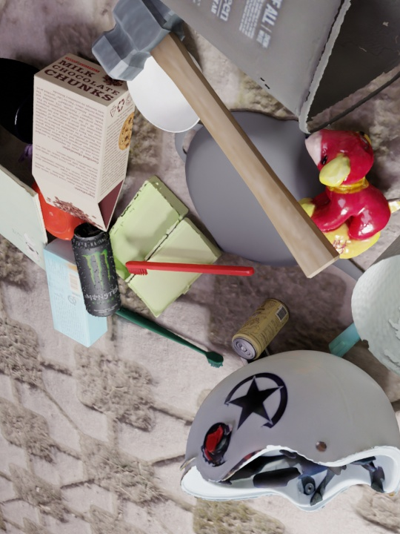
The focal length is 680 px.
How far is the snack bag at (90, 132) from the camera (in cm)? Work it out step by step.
Opposite edges: (89, 61), (68, 213)
Physical size ≈ 18.8 cm
Size in the image = √((89 − 68)² + (213 − 61)²) = 153 px
Depth = focal length × physical size / size in the image = 680 × 18.8 / 153 = 83.6 cm
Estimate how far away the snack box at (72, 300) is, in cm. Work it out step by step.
Opposite edges: (45, 247), (91, 345)
Physical size ≈ 16.8 cm
Size in the image = √((91 − 45)² + (345 − 247)²) = 108 px
Depth = focal length × physical size / size in the image = 680 × 16.8 / 108 = 105.8 cm
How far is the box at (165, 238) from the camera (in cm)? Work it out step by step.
Opposite edges: (124, 208), (191, 285)
Physical size ≈ 13.6 cm
Size in the image = √((191 − 124)² + (285 − 208)²) = 102 px
Depth = focal length × physical size / size in the image = 680 × 13.6 / 102 = 90.7 cm
